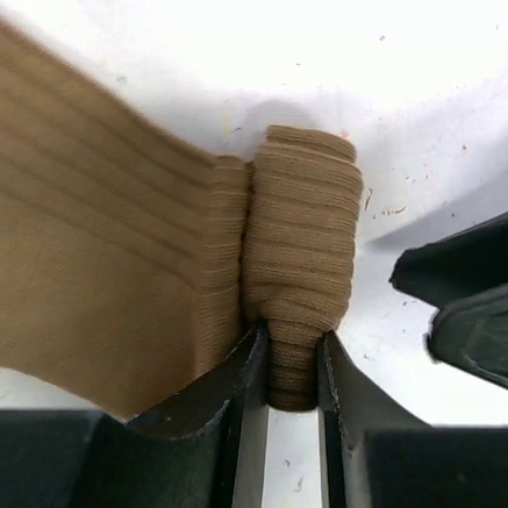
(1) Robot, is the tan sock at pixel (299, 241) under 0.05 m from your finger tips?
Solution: yes
